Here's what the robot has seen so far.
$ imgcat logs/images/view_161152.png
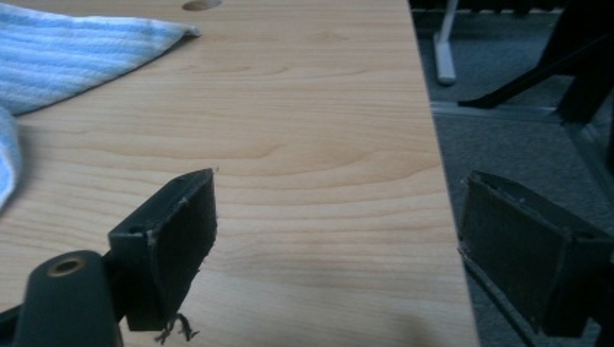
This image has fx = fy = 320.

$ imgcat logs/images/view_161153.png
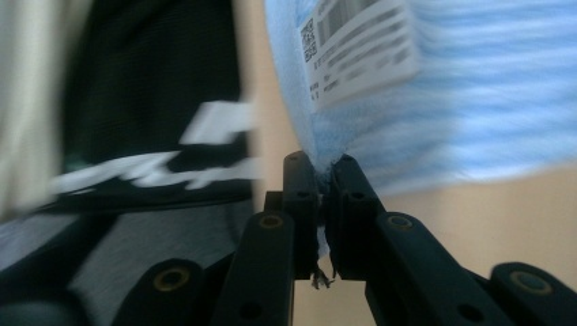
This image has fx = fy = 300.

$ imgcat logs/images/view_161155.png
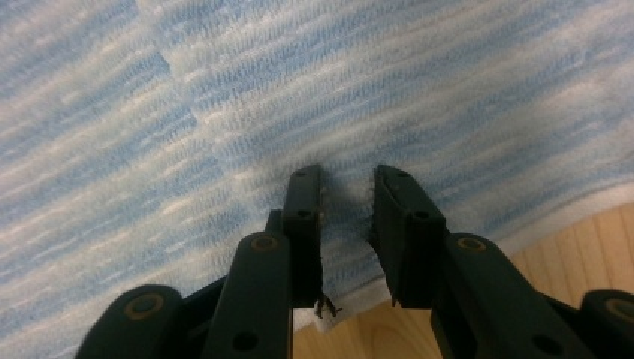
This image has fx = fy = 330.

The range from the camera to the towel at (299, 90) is 4.9 inches.
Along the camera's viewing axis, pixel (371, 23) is 4.7 inches out.
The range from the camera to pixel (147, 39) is 4.7 inches.
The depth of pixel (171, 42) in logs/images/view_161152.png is 11.7 inches.
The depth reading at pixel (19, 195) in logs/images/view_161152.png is 6.9 inches.
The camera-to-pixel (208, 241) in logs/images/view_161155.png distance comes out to 5.3 inches.
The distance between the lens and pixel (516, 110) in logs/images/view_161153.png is 7.4 inches.
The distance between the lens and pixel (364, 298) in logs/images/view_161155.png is 4.7 inches.
